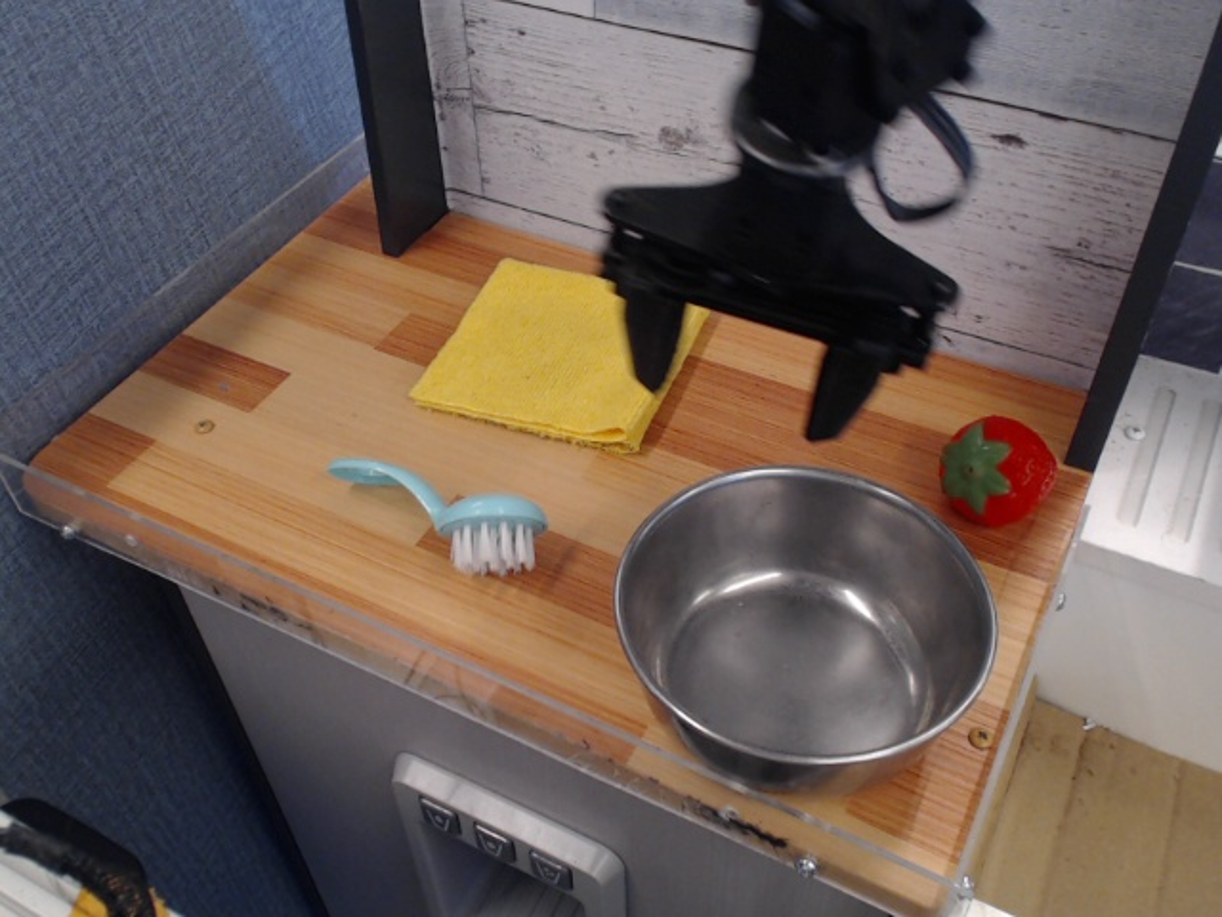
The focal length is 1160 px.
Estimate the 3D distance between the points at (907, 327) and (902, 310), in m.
0.008
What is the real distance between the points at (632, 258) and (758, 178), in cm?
5.4
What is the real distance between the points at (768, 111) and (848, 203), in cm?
6.1
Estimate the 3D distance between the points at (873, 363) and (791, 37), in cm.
10.1
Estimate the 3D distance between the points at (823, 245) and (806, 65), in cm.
5.5
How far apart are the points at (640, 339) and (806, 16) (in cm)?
12.1
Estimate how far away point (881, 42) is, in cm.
25.5
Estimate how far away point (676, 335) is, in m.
0.384
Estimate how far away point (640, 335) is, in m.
0.359
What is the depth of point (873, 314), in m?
0.332
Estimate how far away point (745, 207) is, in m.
0.311
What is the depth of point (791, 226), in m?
0.311
